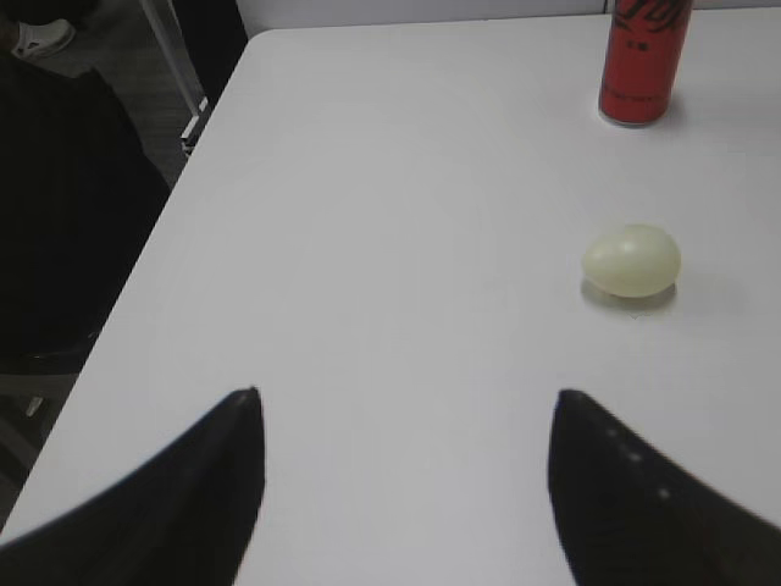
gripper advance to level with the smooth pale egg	236 millimetres
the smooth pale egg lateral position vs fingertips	Right 139 millimetres
